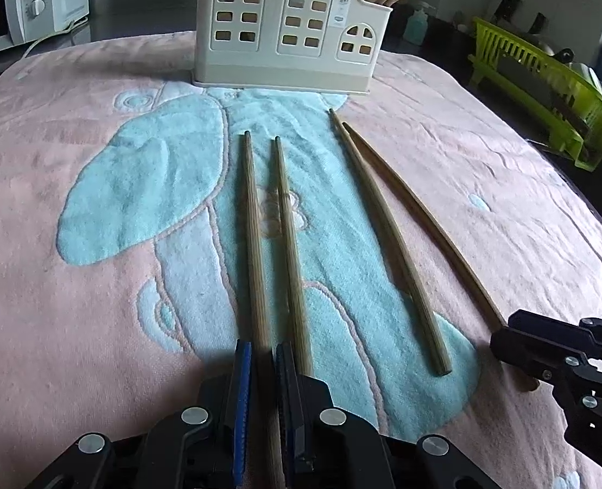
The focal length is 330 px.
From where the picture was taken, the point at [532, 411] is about 12.9 cm away.
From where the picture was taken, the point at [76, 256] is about 13.5 cm away.
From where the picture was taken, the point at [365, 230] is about 18.9 cm away.
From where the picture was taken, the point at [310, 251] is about 17.0 cm away.
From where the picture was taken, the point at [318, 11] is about 25.8 cm away.
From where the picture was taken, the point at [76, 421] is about 8.8 cm away.
